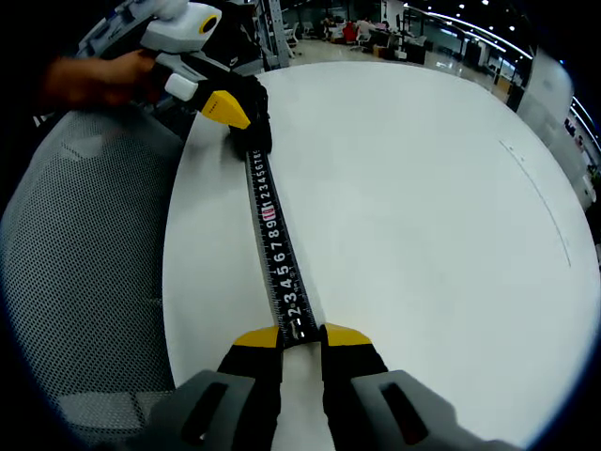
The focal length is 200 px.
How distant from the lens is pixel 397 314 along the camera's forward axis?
0.124m

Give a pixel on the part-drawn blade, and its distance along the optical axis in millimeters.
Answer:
(274, 236), 149 millimeters

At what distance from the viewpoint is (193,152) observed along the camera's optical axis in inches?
9.63

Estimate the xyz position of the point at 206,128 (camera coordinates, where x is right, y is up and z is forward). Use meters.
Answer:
(-0.168, 0.180, 0.278)

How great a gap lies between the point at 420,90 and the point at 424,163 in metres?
0.294

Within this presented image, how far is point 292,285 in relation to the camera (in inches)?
5.04

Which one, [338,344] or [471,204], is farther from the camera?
[471,204]

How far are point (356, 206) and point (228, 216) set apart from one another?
118mm

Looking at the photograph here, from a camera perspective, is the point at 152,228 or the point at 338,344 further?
the point at 152,228

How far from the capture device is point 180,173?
0.225 meters

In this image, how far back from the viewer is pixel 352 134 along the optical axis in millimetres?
220

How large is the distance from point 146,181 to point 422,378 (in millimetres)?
364

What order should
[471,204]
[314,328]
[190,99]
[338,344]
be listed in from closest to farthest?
[338,344] < [314,328] < [190,99] < [471,204]

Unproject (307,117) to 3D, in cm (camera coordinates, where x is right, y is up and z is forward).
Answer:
(0.5, 16.3, 24.9)

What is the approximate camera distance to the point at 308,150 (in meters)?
0.211

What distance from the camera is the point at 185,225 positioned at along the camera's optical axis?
7.09 inches

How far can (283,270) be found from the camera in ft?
0.441

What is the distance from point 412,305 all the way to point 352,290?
0.049 metres
